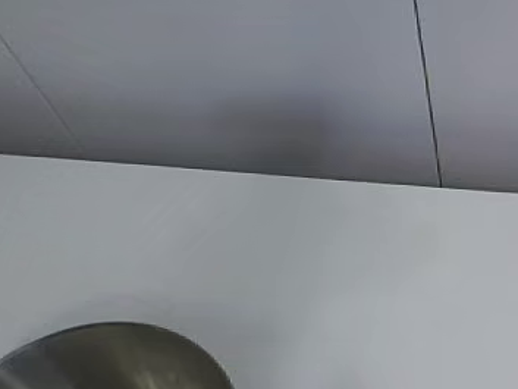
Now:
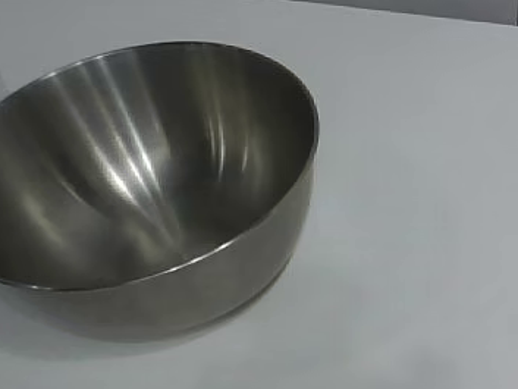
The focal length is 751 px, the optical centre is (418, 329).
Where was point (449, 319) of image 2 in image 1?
out of view
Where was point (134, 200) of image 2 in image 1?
out of view
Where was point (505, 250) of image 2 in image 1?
out of view
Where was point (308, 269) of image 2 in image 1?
out of view
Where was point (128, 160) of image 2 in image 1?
out of view
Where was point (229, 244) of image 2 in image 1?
out of view
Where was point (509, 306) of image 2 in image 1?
out of view
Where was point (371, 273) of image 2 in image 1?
out of view
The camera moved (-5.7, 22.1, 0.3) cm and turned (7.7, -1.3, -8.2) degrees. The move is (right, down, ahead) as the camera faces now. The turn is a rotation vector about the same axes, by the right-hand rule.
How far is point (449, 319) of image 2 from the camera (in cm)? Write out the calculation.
In image 1: out of view, so can't triangulate
Estimated depth ~ 44.6 cm
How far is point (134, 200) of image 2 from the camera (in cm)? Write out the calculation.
In image 1: out of view, so can't triangulate
Estimated depth ~ 50.0 cm
